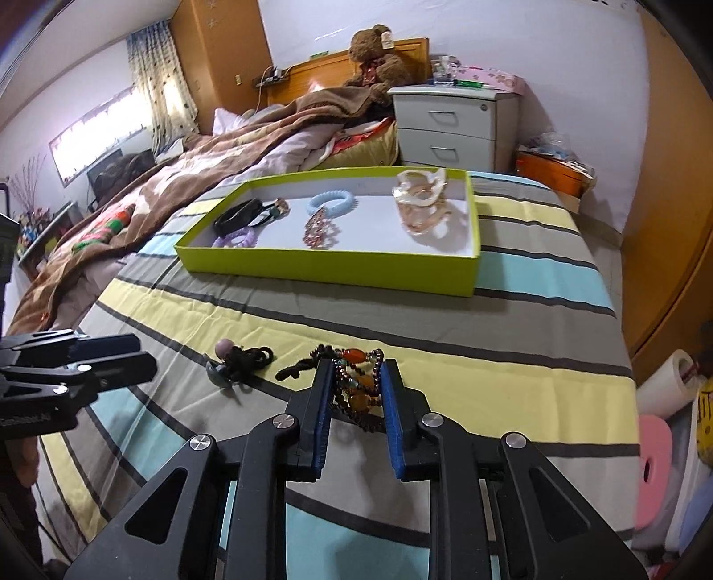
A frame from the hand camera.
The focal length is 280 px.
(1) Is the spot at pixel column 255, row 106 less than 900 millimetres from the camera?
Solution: No.
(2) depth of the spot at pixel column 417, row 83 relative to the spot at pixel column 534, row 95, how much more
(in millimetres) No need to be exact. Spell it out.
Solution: Two hundred sixteen millimetres.
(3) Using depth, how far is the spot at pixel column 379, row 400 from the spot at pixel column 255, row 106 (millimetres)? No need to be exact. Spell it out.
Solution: Two thousand four hundred thirty-eight millimetres.
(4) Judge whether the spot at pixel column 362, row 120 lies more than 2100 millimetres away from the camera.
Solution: No.
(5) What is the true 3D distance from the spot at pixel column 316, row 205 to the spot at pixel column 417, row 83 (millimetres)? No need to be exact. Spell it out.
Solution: One thousand one hundred seventy-four millimetres.
